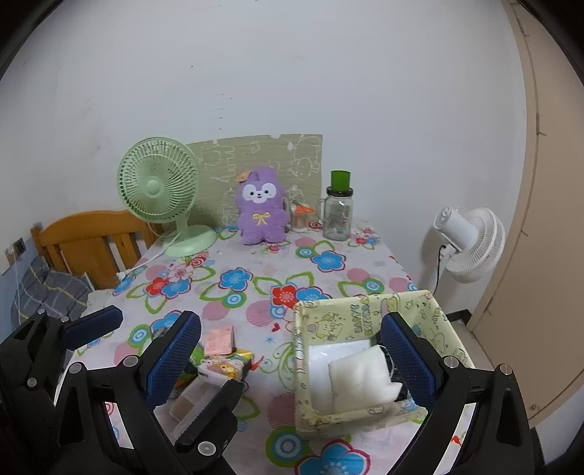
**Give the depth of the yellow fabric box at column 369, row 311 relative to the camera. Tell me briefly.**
Around 285 millimetres.

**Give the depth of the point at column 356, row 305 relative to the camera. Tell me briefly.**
Around 279 millimetres.

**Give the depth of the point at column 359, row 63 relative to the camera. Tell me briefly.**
Around 487 millimetres.

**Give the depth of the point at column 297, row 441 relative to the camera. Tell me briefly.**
Around 198 millimetres.

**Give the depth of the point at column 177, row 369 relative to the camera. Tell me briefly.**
Around 79 millimetres.

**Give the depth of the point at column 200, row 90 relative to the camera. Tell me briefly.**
Around 511 millimetres.

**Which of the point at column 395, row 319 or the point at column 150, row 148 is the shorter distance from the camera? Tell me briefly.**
The closer one is the point at column 395, row 319.

